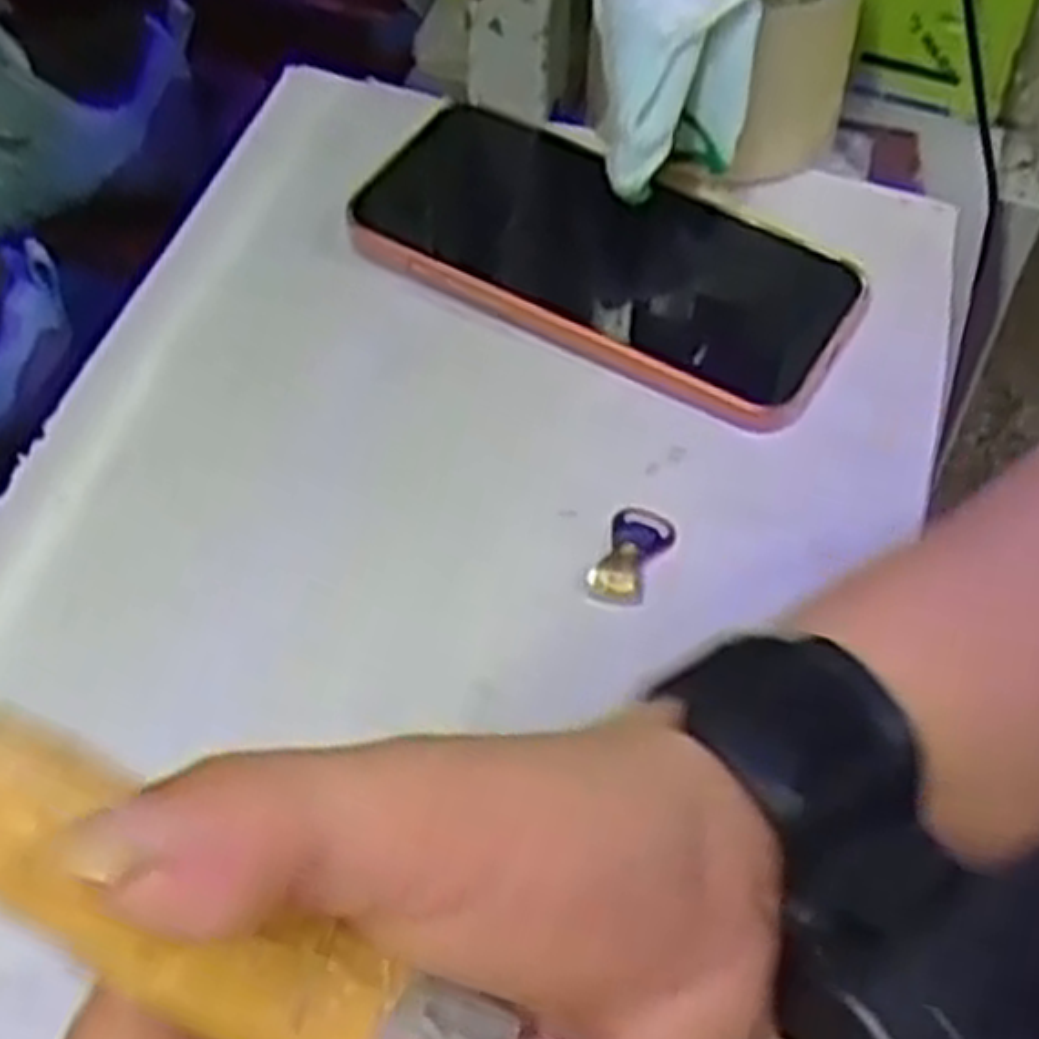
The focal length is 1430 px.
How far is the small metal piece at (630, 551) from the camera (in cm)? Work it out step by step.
Opposite edges: (652, 512), (610, 603)
Physical size parallel to the image plane ≈ 2.9 cm
Apparent size = √((652 − 610)² + (603 − 512)²) = 100 px
Distance = focal length × physical size / apparent size = 1430 × 2.9 / 100 = 41.5 cm
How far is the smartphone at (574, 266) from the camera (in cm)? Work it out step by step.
Opposite edges: (386, 161), (831, 362)
Physical size parallel to the image plane ≈ 16.4 cm
Apparent size = √((831 − 386)² + (362 − 161)²) = 488 px
Distance = focal length × physical size / apparent size = 1430 × 16.4 / 488 = 48.1 cm
